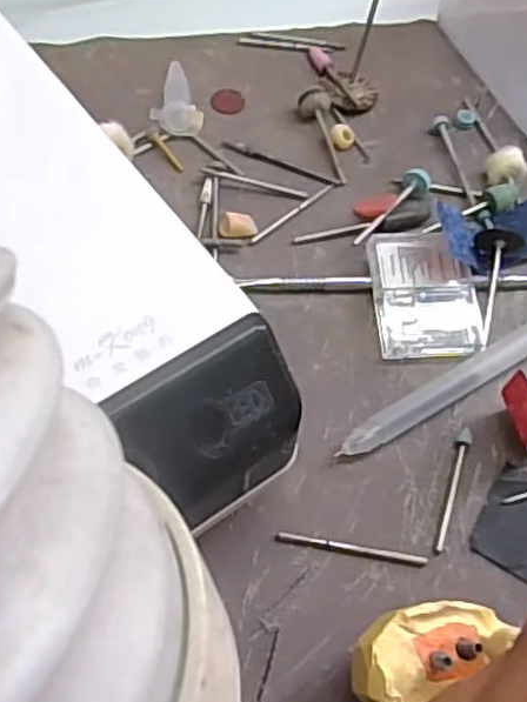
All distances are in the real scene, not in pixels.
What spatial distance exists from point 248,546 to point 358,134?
0.578 ft

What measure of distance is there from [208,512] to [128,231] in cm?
7.5

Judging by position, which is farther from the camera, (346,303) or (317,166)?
(317,166)

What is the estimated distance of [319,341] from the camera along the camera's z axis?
0.852 ft

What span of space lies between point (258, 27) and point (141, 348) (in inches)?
8.78

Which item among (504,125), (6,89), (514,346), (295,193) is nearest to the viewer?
(6,89)

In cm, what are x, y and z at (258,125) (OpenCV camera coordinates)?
(-0.3, -9.1, 30.9)

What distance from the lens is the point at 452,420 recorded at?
25.1 centimetres

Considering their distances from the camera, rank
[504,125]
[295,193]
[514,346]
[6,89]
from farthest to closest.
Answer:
[504,125]
[295,193]
[514,346]
[6,89]

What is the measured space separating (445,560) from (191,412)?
10.1cm

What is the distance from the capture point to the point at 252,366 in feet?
0.581

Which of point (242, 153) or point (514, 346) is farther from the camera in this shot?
point (242, 153)

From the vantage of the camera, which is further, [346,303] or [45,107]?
[346,303]

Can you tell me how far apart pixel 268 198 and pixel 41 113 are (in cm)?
10.5

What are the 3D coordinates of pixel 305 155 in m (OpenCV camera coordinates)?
(0.016, -0.077, 0.301)

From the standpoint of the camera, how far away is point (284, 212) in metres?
0.286

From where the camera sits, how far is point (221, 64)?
1.060ft

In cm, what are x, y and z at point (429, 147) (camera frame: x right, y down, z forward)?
(6.6, -8.1, 31.1)

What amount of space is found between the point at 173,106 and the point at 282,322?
0.102 m

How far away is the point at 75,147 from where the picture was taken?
0.201m

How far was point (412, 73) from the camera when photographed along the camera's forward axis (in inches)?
13.21

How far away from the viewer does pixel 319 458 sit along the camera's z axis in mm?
237

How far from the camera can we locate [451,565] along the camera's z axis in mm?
225
